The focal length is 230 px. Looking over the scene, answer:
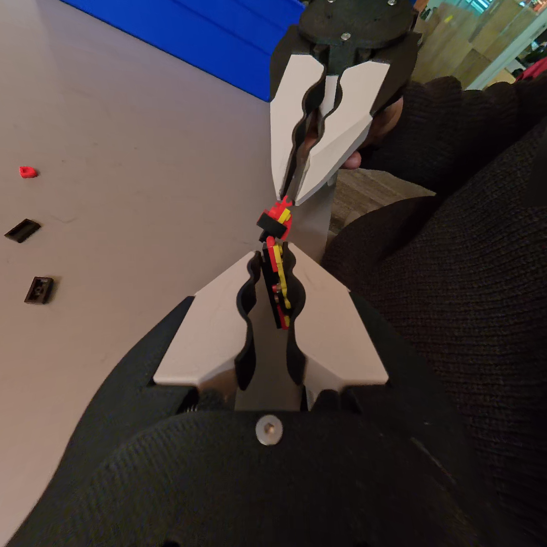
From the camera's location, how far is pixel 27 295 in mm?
130

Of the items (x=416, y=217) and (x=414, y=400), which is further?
(x=416, y=217)

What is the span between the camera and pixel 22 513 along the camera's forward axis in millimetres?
102

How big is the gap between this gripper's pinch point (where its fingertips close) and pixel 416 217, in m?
0.173

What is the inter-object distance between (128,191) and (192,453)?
0.202 metres

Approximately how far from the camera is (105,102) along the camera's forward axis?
0.215m

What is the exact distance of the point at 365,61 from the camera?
143 mm

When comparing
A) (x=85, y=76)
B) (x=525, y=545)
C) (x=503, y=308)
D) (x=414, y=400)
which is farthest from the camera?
(x=85, y=76)

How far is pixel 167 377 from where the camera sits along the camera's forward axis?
0.211 ft

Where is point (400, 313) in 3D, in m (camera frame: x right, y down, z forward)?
(0.095, 0.030, 0.171)

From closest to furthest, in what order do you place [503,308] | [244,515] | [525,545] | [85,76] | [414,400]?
[244,515]
[414,400]
[525,545]
[503,308]
[85,76]

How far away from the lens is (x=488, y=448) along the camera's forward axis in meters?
0.117

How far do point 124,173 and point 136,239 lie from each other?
2.51 inches

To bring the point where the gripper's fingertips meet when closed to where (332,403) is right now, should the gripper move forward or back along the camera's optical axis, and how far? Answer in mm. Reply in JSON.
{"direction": "back", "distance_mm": 95}

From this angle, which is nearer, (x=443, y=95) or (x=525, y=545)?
(x=525, y=545)

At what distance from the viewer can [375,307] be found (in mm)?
185

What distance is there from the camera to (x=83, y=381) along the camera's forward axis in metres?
0.129

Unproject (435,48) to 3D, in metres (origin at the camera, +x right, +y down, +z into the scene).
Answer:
(2.066, -2.860, 2.922)

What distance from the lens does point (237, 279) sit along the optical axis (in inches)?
4.09

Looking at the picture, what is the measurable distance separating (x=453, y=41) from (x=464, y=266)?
443.4 centimetres

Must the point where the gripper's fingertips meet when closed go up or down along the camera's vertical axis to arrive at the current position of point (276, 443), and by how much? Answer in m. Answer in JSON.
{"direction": "down", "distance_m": 0.051}

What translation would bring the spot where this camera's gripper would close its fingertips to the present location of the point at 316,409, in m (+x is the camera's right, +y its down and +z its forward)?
(0.011, 0.048, -0.096)

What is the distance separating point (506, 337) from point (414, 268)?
7.0cm

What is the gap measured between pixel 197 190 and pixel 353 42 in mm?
155

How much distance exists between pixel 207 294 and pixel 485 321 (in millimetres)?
163

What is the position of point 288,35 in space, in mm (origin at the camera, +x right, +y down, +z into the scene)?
(10, -163, 158)

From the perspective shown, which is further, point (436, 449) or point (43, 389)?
point (43, 389)
